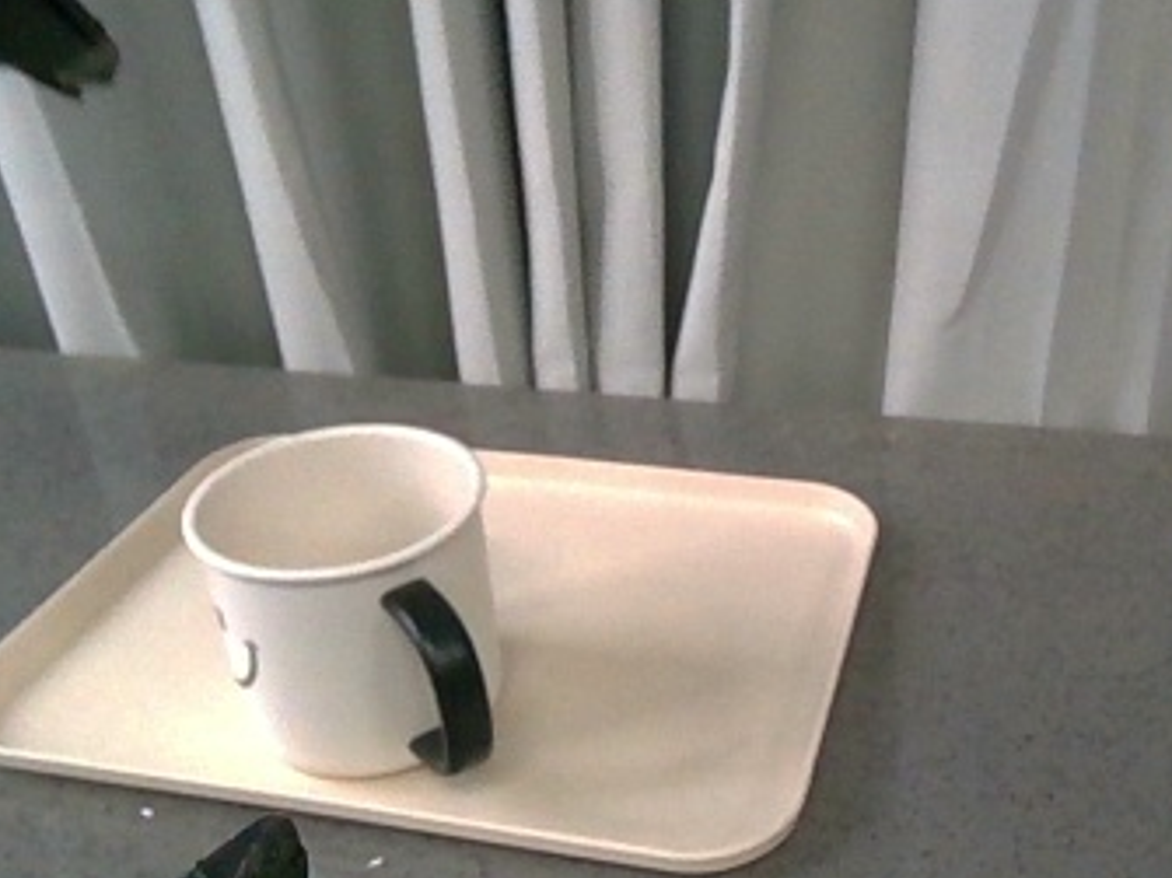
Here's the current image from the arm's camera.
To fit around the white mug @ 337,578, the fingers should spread 82 millimetres.
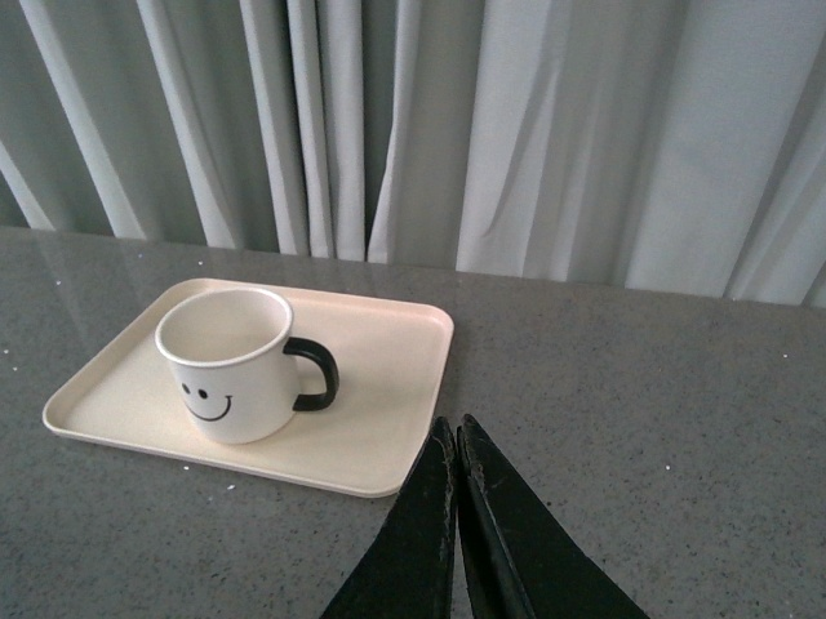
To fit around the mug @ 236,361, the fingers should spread 84 millimetres.
